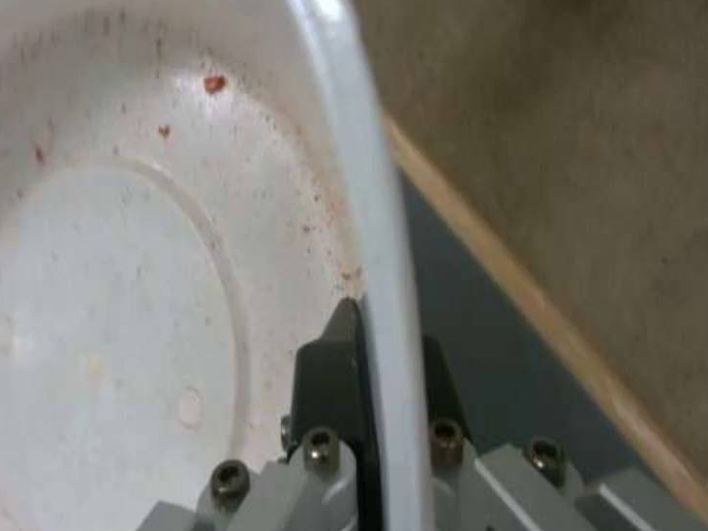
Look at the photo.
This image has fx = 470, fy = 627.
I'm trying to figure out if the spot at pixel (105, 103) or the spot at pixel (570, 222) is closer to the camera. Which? The spot at pixel (105, 103) is in front.
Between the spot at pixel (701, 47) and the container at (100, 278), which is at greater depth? The spot at pixel (701, 47), I'd say.
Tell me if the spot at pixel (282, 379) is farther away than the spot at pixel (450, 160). No
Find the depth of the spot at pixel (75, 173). Somewhere near 178 mm.
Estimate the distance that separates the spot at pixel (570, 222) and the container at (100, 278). roughly 865 mm
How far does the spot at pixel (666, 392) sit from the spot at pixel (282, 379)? Straight line: 898 mm.
